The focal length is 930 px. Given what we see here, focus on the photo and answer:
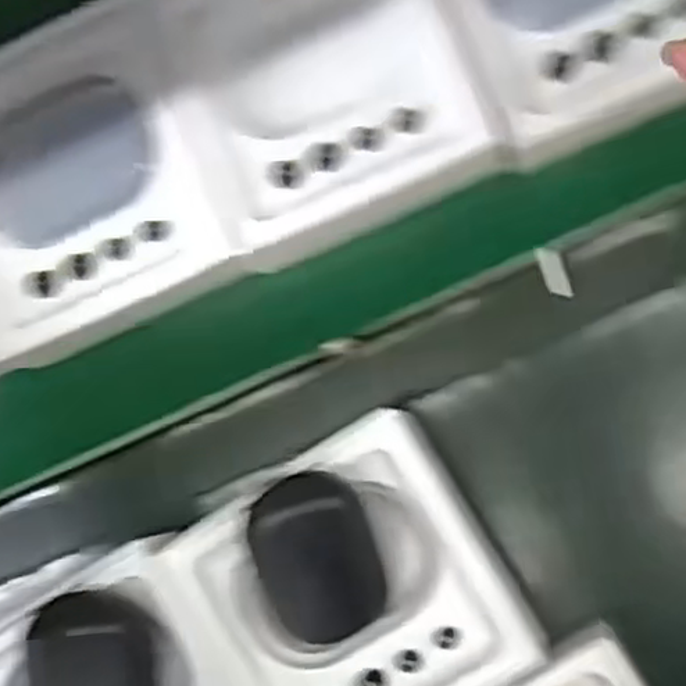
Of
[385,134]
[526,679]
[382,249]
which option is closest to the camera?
[526,679]

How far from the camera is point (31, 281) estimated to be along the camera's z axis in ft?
1.613

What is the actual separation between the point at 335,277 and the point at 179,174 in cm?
20.2

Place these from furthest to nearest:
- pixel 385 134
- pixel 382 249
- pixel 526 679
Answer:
pixel 382 249 > pixel 385 134 > pixel 526 679

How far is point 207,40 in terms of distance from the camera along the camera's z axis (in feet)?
1.551

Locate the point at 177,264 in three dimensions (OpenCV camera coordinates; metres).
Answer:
(-0.078, -0.036, 0.471)

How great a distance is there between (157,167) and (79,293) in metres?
0.074

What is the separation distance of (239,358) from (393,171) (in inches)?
9.78

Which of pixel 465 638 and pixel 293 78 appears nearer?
pixel 465 638

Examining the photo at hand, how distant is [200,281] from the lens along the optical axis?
1.551 ft

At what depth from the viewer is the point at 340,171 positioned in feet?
1.501

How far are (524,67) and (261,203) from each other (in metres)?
0.137

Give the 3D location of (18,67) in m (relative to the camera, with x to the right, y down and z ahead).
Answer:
(-0.156, -0.133, 0.502)

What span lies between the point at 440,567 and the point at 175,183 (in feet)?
0.725

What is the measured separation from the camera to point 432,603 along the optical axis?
42.4 centimetres

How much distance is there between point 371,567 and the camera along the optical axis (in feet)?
1.419

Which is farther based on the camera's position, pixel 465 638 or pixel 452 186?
pixel 452 186

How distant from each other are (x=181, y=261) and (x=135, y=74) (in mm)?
92

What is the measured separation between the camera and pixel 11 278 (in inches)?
19.45

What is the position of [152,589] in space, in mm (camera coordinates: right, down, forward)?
(-90, 117, 448)

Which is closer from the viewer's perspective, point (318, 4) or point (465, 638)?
point (465, 638)

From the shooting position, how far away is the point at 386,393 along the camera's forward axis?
49.4 cm

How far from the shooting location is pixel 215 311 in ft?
2.139
